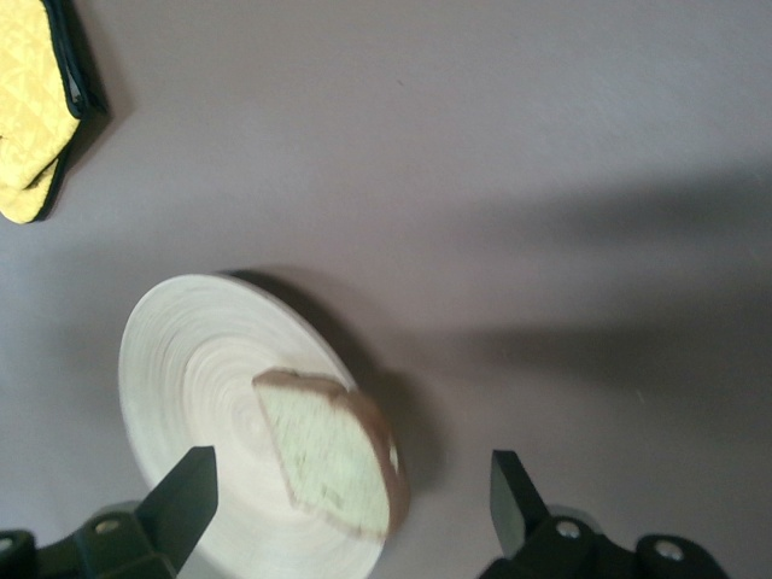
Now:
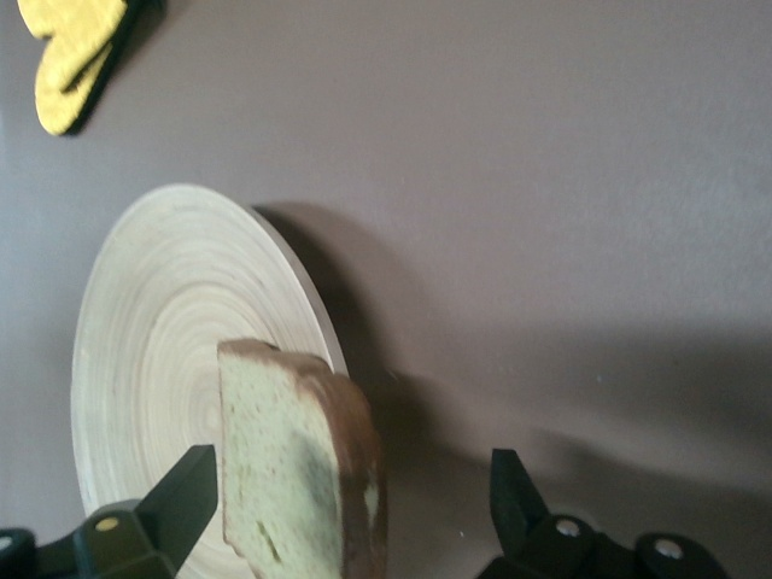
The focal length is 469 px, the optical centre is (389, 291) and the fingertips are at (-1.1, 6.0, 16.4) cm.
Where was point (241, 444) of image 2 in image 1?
[292, 443]
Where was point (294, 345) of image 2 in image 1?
[309, 369]
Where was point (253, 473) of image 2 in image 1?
[308, 459]
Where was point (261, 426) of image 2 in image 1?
[307, 431]
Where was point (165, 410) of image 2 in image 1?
[213, 428]
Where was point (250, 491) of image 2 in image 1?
[308, 470]
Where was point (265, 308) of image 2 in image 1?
[279, 346]
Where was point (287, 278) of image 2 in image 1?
[293, 326]
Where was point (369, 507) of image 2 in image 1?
[393, 460]
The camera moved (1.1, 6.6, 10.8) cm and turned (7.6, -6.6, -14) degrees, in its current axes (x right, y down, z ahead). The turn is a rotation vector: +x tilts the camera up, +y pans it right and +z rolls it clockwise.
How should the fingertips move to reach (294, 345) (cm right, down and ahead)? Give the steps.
Match in image 1: (309, 369)
Lens distortion: small
Without the rotation = (309, 369) rotated by (-7.6, 6.6, 14) degrees = (338, 417)
Shift in y = 417 - 345 = 72 px
Pixels from centre = 417 - 291 = 126 px
Depth = (focal length * move down - pixels from centre * move ahead) / shift = (469 * 6.6 - 126 * 10.8) / 72 = (3095.4 - 1360.8) / 72 = 1734.6 / 72 = 24.1 cm
Right of the camera = (x - centre x) * depth / focal length = (294 - 389) * 24.1 / 469 = -4.9 cm
Down from the camera = (y - centre y) * depth / focal length = (345 - 291) * 24.1 / 469 = 2.8 cm
From the fingertips = (right, down, depth) - fingertips = (-4.9, 2.8, 24.1) - (-1.1, 6.0, 16.4) = (-3.8, -3.2, 7.7) cm
Would the fingertips close on that exact spot? no
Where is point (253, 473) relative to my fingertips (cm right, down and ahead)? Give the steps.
Match in image 1: (308, 459)
Lens distortion: small
Without the rotation = (308, 459) rotated by (-7.6, 6.6, 14) degrees = (312, 509)
Shift in x = 312 - 253 = 59 px
Pixels from centre = 312 - 389 = -77 px
Depth = (focal length * move right - pixels from centre * move ahead) / shift = (469 * 1.1 - (-77) * 10.8) / 59 = (515.9 - (-831.6)) / 59 = 1347.5 / 59 = 22.8 cm
Right of the camera = (x - centre x) * depth / focal length = (253 - 389) * 22.8 / 469 = -6.6 cm
Down from the camera = (y - centre y) * depth / focal length = (473 - 291) * 22.8 / 469 = 8.8 cm
From the fingertips = (right, down, depth) - fingertips = (-6.6, 8.8, 22.8) - (-1.1, 6.0, 16.4) = (-5.5, 2.8, 6.4) cm
Would the fingertips close on that exact spot? no
